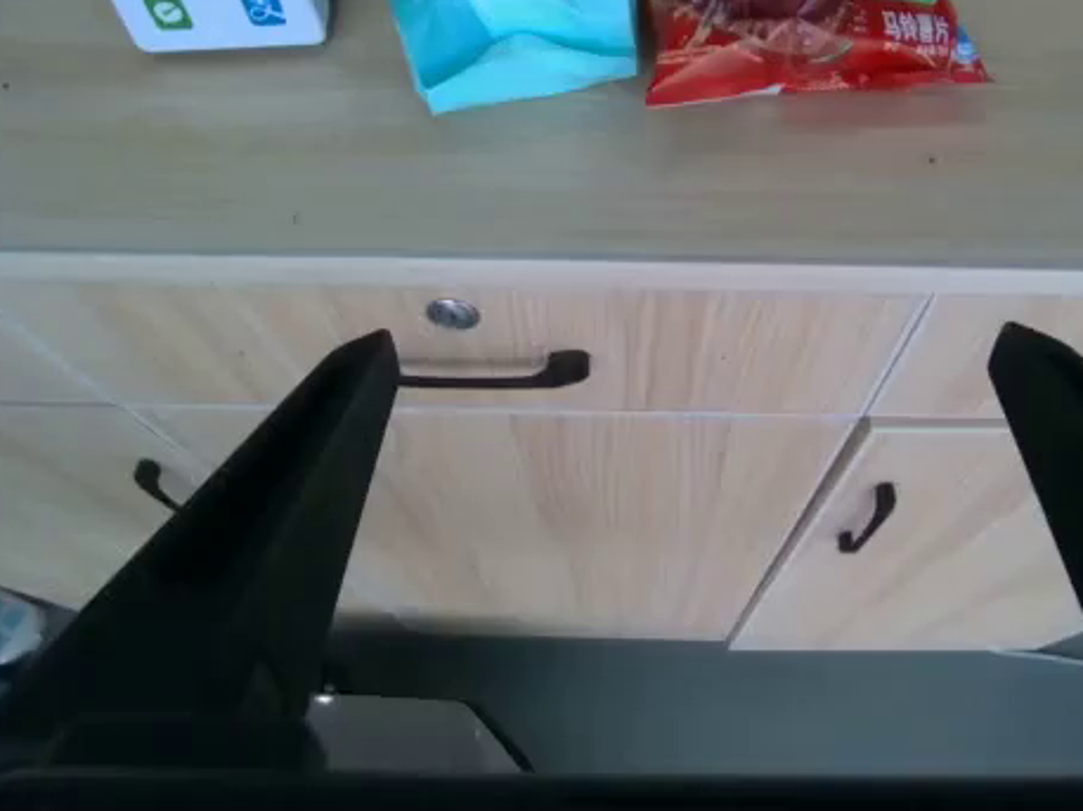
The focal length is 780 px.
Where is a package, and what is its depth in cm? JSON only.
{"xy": [516, 27], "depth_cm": 33.3}
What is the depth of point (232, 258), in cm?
32.5
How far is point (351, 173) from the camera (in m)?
0.351
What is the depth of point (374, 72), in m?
0.384
